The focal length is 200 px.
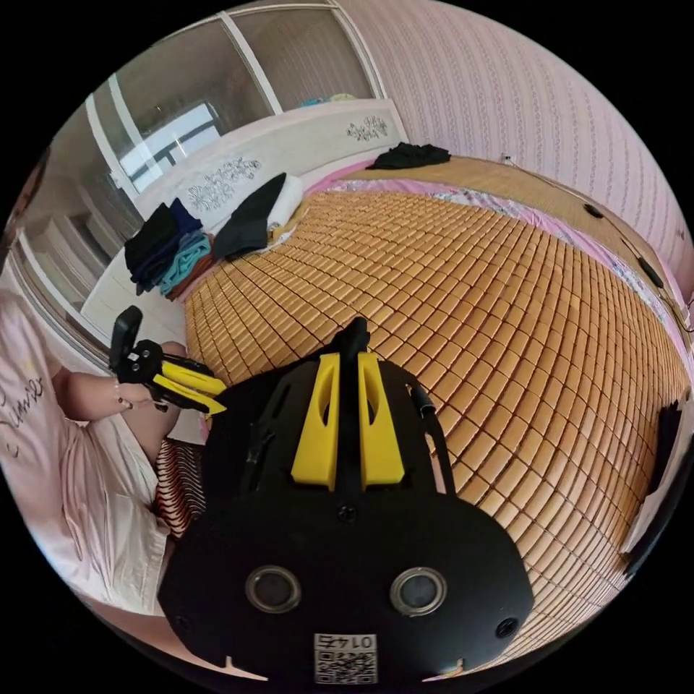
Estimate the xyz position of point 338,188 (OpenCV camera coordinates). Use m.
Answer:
(-0.053, -1.096, 1.085)

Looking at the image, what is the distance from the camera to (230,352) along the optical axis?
433 mm

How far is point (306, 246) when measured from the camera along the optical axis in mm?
658

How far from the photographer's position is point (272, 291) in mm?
537

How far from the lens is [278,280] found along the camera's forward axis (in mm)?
565

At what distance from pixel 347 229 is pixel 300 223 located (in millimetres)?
282

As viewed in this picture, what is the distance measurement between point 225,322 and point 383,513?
1.935 feet

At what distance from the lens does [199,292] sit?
0.64 metres

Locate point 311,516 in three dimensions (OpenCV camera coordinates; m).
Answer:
(-0.009, 0.043, 0.043)

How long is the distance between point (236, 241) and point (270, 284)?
1.124ft

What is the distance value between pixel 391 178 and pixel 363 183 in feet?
0.68

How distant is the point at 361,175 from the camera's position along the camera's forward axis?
1214 millimetres

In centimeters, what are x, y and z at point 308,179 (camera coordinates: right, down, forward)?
(-30.9, -139.4, 125.8)

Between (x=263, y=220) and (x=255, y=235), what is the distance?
0.07m

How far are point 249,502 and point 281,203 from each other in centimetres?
99.7

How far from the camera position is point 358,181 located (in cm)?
111.3

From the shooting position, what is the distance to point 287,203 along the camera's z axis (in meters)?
0.74

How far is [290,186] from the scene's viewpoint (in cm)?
73.5
